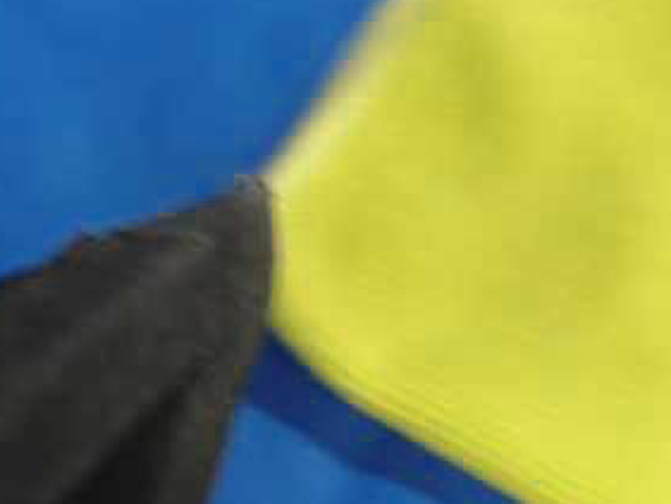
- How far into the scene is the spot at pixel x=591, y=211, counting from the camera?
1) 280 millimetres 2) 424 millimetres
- 1)
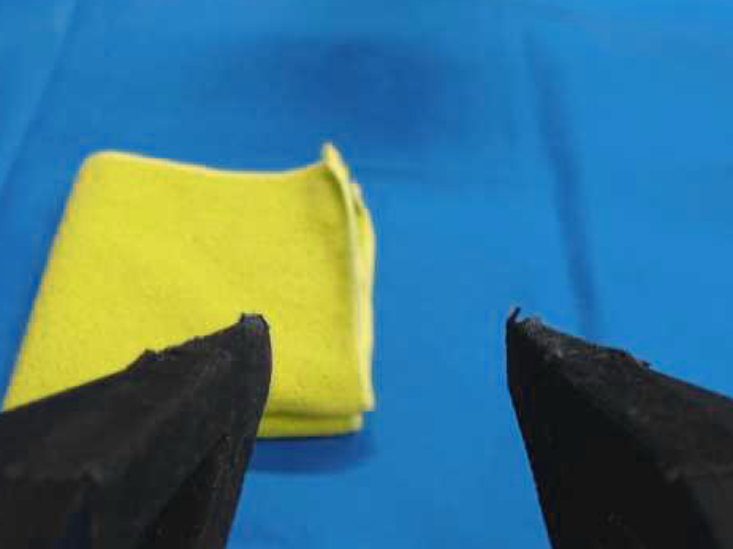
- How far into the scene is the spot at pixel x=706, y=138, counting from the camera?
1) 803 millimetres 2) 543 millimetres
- 2)
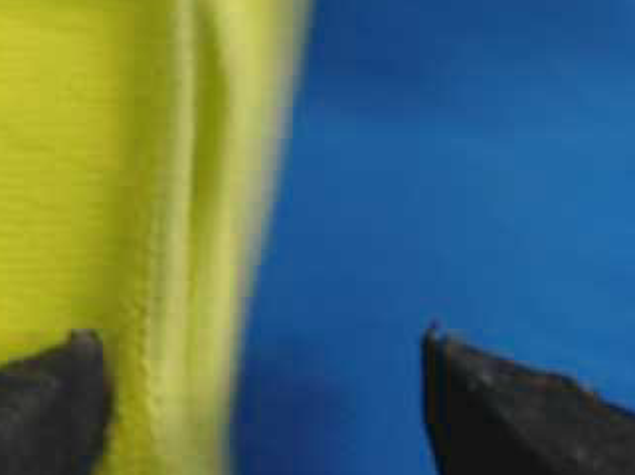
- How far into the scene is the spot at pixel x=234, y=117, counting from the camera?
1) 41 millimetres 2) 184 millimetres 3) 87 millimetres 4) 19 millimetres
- 2)
